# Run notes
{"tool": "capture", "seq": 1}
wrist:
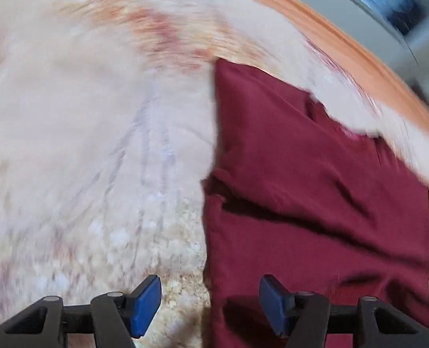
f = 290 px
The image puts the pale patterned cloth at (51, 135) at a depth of 195 millimetres.
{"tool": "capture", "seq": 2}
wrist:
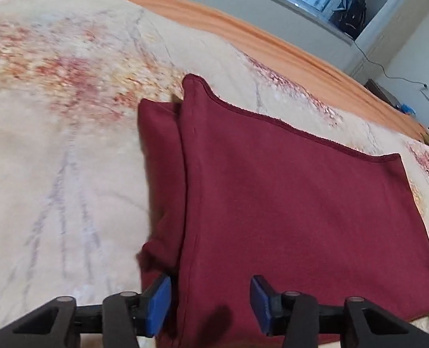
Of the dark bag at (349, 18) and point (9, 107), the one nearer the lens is point (9, 107).
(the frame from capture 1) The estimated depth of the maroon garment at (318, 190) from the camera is 306 millimetres.
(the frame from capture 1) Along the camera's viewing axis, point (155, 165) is 226 millimetres out.
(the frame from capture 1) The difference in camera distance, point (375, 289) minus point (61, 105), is 79 millimetres.
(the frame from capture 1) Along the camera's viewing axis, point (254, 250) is 237 millimetres out.
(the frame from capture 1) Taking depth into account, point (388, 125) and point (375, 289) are 338 millimetres apart.
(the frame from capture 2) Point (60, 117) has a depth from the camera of 224 millimetres.
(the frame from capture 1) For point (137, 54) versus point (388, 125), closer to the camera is point (137, 54).
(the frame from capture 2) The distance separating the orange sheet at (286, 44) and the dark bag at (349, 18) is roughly 1954 millimetres.
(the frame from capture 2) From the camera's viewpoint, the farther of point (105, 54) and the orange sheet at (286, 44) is the orange sheet at (286, 44).
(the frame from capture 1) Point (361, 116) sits 446 millimetres from the camera.
